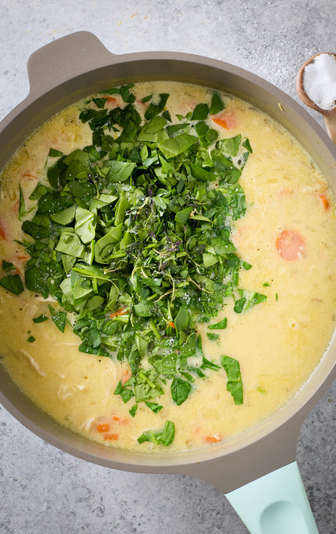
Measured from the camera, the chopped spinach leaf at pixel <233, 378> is 41 cm away.
